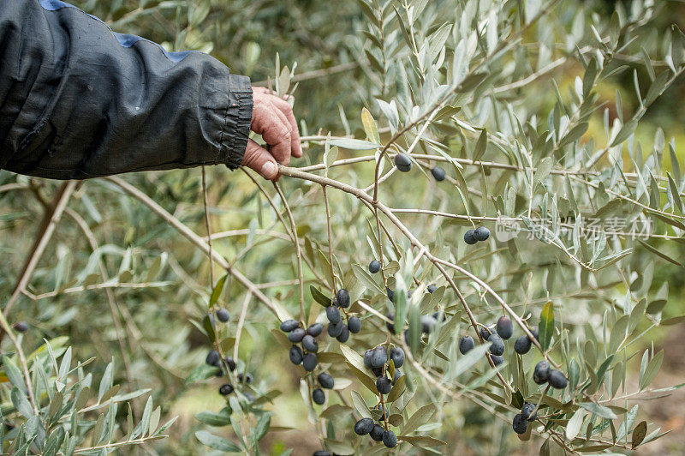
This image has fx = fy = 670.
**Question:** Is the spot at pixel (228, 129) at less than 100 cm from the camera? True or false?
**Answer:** true

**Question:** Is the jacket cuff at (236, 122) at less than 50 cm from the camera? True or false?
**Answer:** false

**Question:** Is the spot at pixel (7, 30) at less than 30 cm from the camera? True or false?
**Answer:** false

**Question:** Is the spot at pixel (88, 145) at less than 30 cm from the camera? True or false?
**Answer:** false

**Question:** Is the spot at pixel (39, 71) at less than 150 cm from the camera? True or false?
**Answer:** true

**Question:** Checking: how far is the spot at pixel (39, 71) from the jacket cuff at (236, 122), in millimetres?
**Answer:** 193 mm

